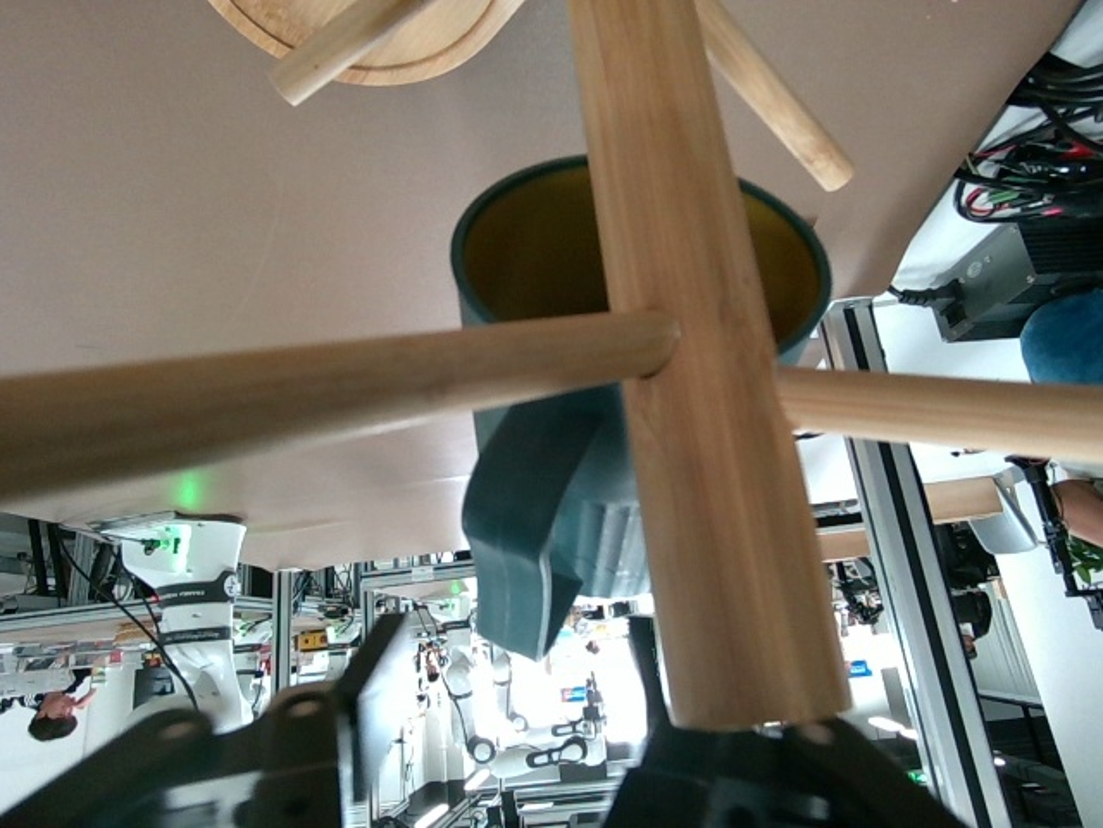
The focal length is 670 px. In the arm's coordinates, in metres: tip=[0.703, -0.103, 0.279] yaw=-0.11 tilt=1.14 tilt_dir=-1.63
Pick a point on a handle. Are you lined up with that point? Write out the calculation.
Handle: at (733, 52)
Spot straight below the gripper: (512, 646)
Error right in the picture ≈ 0.072 m
Error up in the picture ≈ 0.054 m
Picture right, in the arm's axes = (cos(yaw), sin(yaw)) = (cos(-0.11), sin(-0.11)) = (0.994, -0.110)
Picture up, in the arm's axes = (-sin(yaw), cos(yaw)) = (0.110, 0.994)
Move = error right × picture right + error up × picture up = 0.072 × (0.994, -0.110) + 0.054 × (0.110, 0.994) = (0.078, 0.046) m
Target = tip + move = (0.703, -0.103) + (0.078, 0.046) = (0.781, -0.057) m
Distance to move = √(0.078² + 0.046²) = 0.091 m
Lined up (within 0.02 m)? 0.091 ≥ 0.02, so no
